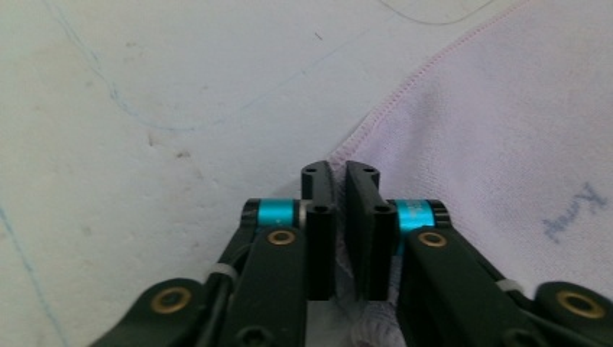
Guess how far the spot at pixel 347,60 is from the lens.
A: 5.7in
B: 3.2in
A

Are the camera and the towel @ 508,130 separated by more than 10in?
A: No
B: Yes
A

What's the camera's distance to the spot at pixel 561,162?
A: 2.4in
B: 4.3in
B

Distance of the spot at pixel 281,127 from the lens?
A: 41.2in
B: 5.0in
C: 20.4in
D: 10.1in
B

